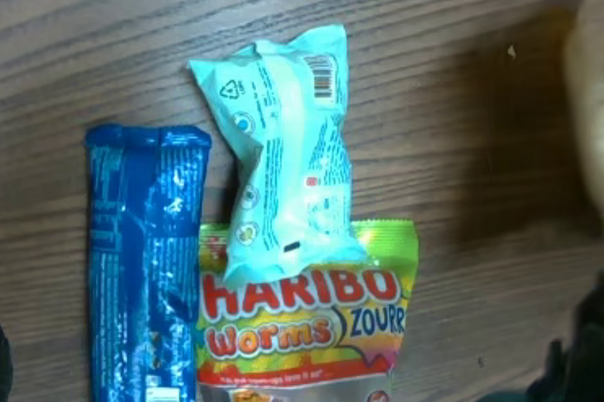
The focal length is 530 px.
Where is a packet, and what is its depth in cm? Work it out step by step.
Location: (275, 87)
Edge pixels: (266, 40), (303, 267)
Apparent span = sqrt((303 - 266)^2 + (267 - 40)^2) = 230 px
Physical span ≈ 12.0 cm
Depth = focal length * physical span / apparent span = 530 * 12.0 / 230 = 27.7 cm
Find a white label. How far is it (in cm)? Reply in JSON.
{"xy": [160, 396], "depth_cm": 27.2}
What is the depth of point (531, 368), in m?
0.355
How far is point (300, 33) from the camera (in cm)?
29.1
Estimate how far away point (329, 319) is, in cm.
27.0
